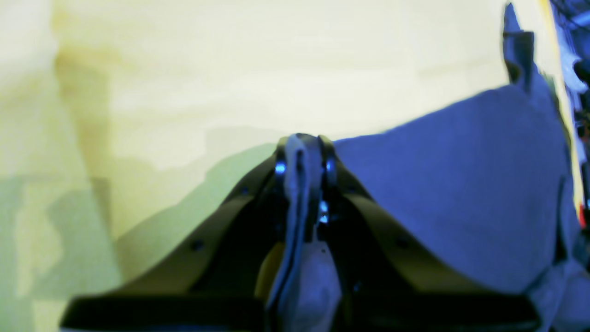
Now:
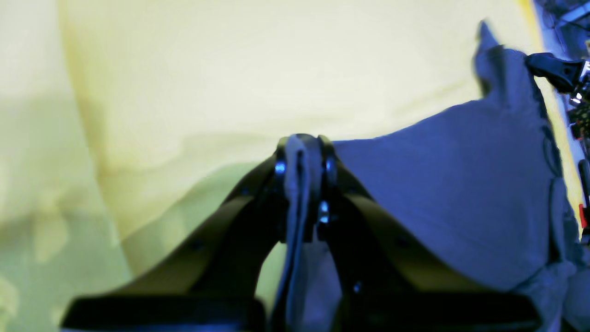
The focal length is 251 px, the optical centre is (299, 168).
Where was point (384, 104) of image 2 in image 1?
[411, 56]
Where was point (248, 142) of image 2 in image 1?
[254, 71]
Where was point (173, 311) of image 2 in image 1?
on the gripper
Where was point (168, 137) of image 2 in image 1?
[152, 43]
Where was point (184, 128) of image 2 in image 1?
[175, 37]
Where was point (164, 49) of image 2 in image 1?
out of view
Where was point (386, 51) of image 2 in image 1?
out of view
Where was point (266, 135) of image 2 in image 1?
[276, 67]
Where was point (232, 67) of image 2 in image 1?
out of view
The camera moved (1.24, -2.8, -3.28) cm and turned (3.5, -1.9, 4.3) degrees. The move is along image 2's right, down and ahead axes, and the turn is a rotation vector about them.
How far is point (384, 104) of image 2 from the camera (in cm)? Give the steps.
Same point in image 1: (411, 56)
Lens distortion: small
Without the rotation = (411, 56) rotated by (-3.5, 1.9, -4.3) degrees = (410, 64)
Parallax in y = 64 - 104 = -40 px
Pixels from centre = 64 - 168 = -104 px
Depth = (focal length × move down - pixels from centre × move ahead) / parallax = (251 × (-2.8) - (-104) × (-3.28)) / (-40) = (-702.8 - 341.12) / (-40) = -1043.92 / (-40) = 26.1 cm
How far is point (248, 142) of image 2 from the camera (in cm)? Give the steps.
Same point in image 1: (254, 71)
Lens distortion: small
Without the rotation = (254, 71) rotated by (-3.5, 1.9, -4.3) degrees = (257, 92)
Parallax in y = 92 - 142 = -50 px
Pixels from centre = 92 - 168 = -76 px
Depth = (focal length × move down - pixels from centre × move ahead) / parallax = (251 × (-2.8) - (-76) × (-3.28)) / (-50) = (-702.8 - 249.28) / (-50) = -952.08 / (-50) = 19.0 cm
